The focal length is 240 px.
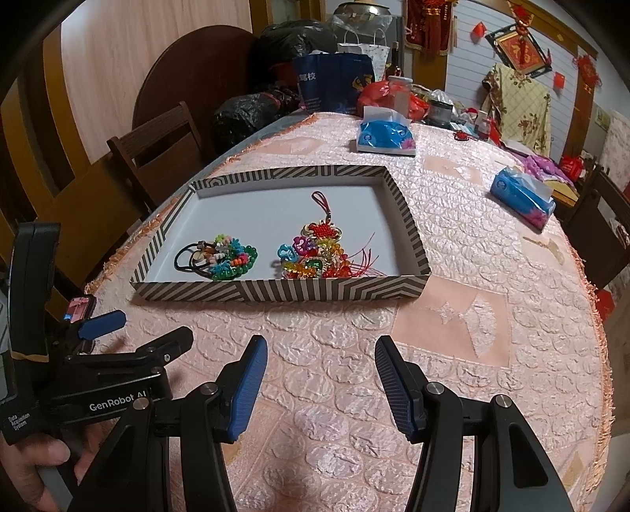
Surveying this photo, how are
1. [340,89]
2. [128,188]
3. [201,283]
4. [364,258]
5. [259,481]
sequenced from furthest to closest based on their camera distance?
[340,89] → [128,188] → [364,258] → [201,283] → [259,481]

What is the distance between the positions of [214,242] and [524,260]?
0.437 m

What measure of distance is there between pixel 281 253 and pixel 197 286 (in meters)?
0.097

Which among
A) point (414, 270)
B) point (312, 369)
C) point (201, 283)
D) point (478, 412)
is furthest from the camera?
point (414, 270)

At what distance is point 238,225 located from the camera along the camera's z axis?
1.062 feet

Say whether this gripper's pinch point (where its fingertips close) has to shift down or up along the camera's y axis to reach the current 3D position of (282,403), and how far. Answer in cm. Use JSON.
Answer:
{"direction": "down", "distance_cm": 6.3}

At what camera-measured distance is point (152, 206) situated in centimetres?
64.4

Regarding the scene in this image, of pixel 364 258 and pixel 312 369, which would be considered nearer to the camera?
pixel 312 369

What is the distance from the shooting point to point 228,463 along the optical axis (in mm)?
145

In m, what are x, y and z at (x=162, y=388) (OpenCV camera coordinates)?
(-0.082, 0.057, 0.101)

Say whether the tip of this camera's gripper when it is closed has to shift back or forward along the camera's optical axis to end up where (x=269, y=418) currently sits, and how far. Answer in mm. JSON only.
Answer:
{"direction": "forward", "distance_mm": 42}

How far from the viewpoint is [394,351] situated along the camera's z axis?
0.103m

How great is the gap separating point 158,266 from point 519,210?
602 mm

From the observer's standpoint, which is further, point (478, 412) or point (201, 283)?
point (201, 283)

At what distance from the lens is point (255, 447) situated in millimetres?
154

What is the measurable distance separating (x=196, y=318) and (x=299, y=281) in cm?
12.1

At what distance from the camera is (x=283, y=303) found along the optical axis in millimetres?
241

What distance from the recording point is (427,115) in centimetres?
63.5

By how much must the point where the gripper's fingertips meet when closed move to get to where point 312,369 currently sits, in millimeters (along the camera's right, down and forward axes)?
(-4, 38, 67)

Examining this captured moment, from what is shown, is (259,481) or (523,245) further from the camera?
(523,245)

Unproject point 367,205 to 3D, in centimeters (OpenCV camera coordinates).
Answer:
(7.4, -10.8, 33.4)

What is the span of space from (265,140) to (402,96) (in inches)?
16.95

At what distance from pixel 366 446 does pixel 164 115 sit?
1.031m

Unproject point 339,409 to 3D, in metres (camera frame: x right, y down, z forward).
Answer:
(0.018, 0.101, 0.173)

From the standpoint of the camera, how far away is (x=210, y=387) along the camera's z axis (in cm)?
7.5

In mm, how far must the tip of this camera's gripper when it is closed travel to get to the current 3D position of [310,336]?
89

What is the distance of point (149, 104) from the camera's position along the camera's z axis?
2.017ft
